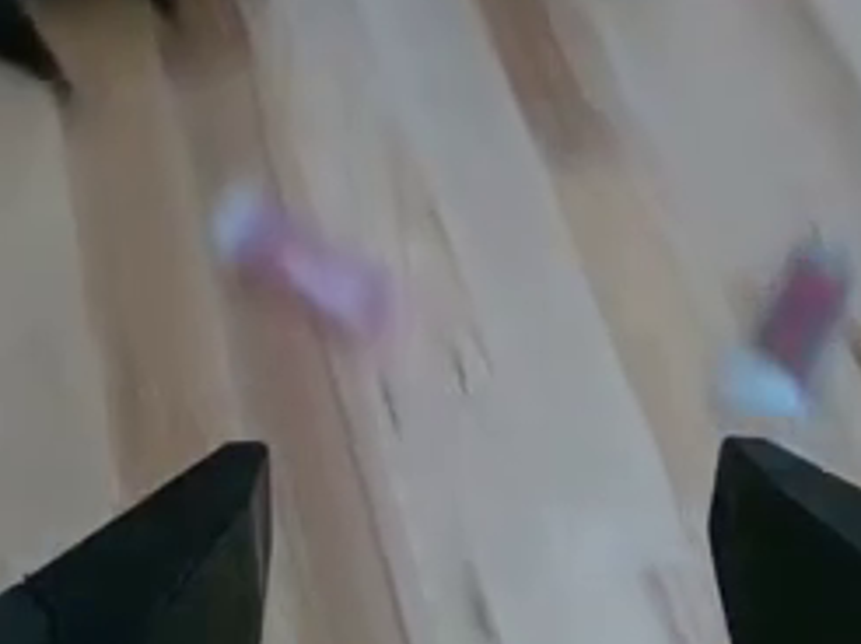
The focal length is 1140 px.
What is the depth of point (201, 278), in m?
0.413
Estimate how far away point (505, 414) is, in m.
0.385
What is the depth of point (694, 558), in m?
0.360
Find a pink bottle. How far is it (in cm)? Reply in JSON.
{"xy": [341, 285], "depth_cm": 40.9}
